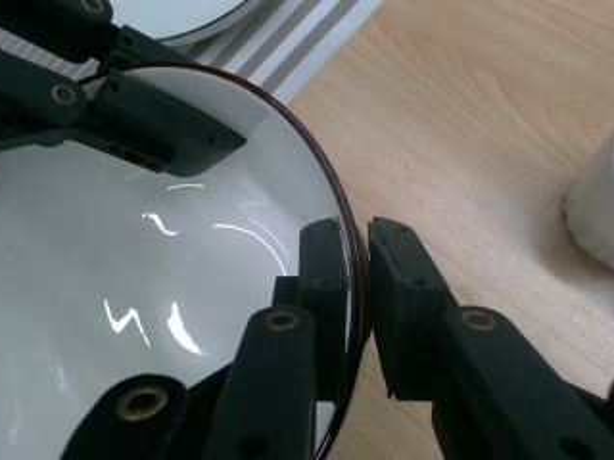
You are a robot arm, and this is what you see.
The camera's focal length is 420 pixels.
How much distance separates the camera from the spot at pixel x=89, y=321? Answer in inches. Round it. Reply in plain English.
Roughly 5 in.
How far from the spot at pixel x=250, y=211 is the spot at pixel x=476, y=71? Answer in inches. Round it. Reply in plain English.
Estimated: 7 in.
Is the spot at pixel x=476, y=71 more in the foreground than the spot at pixel x=66, y=45?
Nope
Which lies at the greater depth: the spot at pixel x=375, y=426 or the spot at pixel x=317, y=37? Reply in plain English.
I'd go with the spot at pixel x=317, y=37.
what's the real distance the spot at pixel x=375, y=426 to the spot at pixel x=66, y=45
Answer in inches. Round it. Reply in plain English.
8 in
camera to the spot at pixel x=229, y=119 distance pls
Answer in inches. Round it. Reply in plain English.
Roughly 4 in from the viewpoint.
Depth to the spot at pixel x=250, y=211, please. Answer in inches. Round it. Reply in plain English.
6 in or so.
